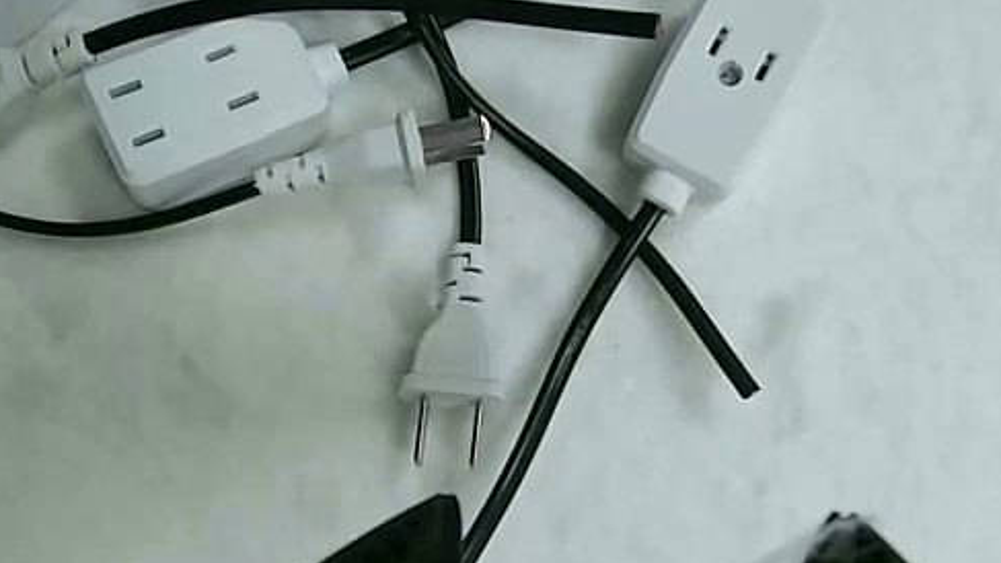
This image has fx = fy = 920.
Moving the multi-slot outlet block at pixel (208,105) over to the loose plug requires a horizontal shift in the frame to the right.
The loose plug is placed, relative to the square outlet socket, to the left in this shot.
the on-screen vertical direction for getting the square outlet socket to the loose plug is down
